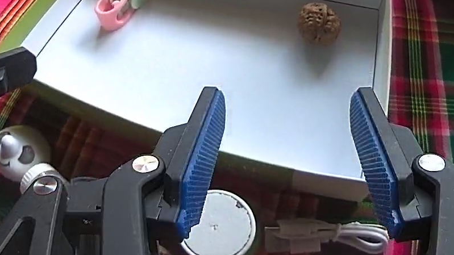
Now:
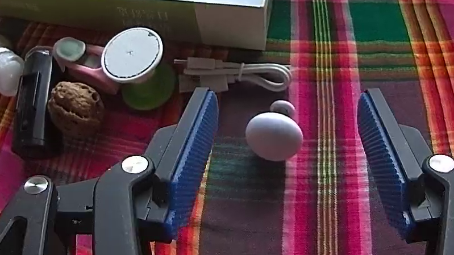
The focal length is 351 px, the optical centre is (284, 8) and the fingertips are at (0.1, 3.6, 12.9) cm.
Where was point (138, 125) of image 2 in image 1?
out of view
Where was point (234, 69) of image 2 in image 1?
[330, 231]
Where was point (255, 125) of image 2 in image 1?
out of view
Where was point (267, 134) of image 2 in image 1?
out of view
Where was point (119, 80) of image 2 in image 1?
out of view
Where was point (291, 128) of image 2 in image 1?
out of view
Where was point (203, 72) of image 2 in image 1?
[295, 237]
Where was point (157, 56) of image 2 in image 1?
[250, 237]
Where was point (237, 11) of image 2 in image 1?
[342, 182]
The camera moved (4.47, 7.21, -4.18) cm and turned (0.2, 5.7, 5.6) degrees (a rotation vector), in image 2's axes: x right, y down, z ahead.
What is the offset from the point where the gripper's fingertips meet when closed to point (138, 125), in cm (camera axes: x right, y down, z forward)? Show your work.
Match in image 1: out of view, so can't triangulate
Depth by eye ≈ 16.6 cm
Right of the camera ≈ -7.7 cm
Down from the camera ≈ 6.1 cm
Offset = (right, down, depth) - fingertips = (-7.7, 6.1, 16.6) - (0.1, 3.6, 12.9) = (-7.8, 2.5, 3.7) cm
Is that point where the fingertips would close? no
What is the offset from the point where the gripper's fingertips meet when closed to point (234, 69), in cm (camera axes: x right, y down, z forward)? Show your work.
Match in image 1: (330, 231)
Lens distortion: too large to triangulate
Depth by eye ≈ 18.4 cm
Right of the camera = (x - centre x) × depth / focal length = (234 - 284) × 18.4 / 351 = -2.6 cm
Down from the camera = (y - centre y) × depth / focal length = (69 - 8) × 18.4 / 351 = 3.2 cm
Offset = (right, down, depth) - fingertips = (-2.6, 3.2, 18.4) - (0.1, 3.6, 12.9) = (-2.7, -0.4, 5.5) cm
Is that point where the fingertips would close? no
